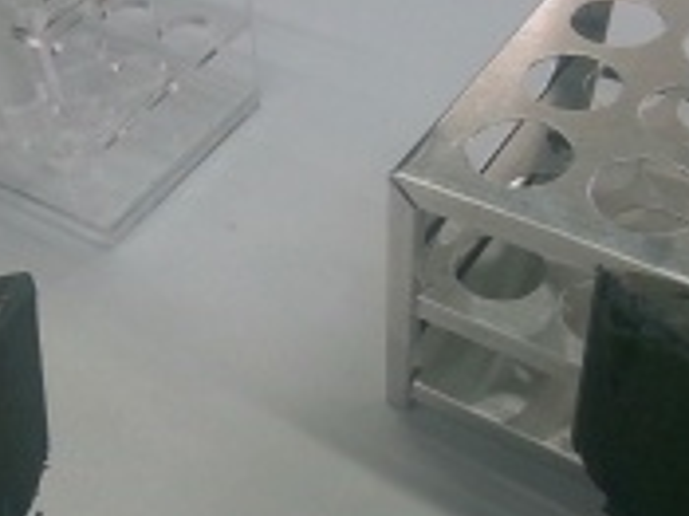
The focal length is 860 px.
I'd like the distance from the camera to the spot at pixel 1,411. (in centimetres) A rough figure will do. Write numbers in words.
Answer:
eight centimetres
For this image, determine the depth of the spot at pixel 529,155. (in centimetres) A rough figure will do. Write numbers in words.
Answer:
sixteen centimetres
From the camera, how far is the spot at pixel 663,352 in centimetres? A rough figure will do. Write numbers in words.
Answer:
nine centimetres
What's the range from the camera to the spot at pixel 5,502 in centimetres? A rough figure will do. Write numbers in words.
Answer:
eight centimetres
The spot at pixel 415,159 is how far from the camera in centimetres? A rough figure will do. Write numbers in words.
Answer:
sixteen centimetres
